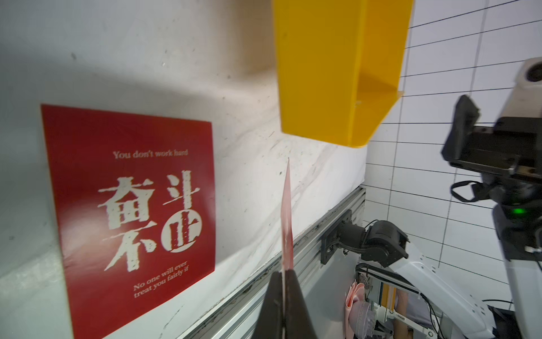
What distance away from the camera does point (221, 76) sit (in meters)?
0.17

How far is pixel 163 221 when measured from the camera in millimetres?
147

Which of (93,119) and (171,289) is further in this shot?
(171,289)

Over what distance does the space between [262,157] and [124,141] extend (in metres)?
0.14

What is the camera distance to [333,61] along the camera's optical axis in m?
0.11

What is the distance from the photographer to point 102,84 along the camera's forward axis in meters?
0.11

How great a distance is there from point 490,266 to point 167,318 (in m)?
0.85

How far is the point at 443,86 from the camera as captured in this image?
22.07 inches

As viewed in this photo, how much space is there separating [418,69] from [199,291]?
765 millimetres

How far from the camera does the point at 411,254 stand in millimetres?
411

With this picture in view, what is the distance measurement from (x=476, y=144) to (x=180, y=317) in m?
0.39

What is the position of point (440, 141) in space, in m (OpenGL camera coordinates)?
(0.492, 0.083, -0.584)

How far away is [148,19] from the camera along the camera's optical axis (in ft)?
0.41

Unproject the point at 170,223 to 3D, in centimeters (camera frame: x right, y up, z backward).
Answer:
(-8.7, -4.0, -15.2)

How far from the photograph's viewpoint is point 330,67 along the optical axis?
0.369ft

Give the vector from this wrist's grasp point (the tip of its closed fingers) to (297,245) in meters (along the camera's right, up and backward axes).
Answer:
(0.032, -0.077, -0.250)

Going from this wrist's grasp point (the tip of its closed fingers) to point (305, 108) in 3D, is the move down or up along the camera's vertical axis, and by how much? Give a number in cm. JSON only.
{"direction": "up", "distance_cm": 9.1}

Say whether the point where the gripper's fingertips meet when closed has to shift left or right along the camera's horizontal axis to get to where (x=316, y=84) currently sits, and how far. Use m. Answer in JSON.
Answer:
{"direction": "right", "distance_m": 0.023}

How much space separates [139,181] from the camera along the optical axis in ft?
0.43

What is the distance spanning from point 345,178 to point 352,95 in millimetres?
458

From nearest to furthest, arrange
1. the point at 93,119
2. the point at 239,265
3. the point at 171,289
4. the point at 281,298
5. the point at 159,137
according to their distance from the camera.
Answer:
the point at 281,298
the point at 93,119
the point at 159,137
the point at 171,289
the point at 239,265

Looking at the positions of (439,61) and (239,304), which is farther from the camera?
(439,61)

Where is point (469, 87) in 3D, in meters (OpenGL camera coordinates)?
(0.529, 0.217, -0.529)

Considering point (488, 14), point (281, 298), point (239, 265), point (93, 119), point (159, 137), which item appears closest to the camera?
point (281, 298)

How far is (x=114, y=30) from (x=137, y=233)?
0.12m

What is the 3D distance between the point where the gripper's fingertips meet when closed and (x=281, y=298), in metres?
0.02

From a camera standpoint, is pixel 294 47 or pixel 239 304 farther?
pixel 239 304
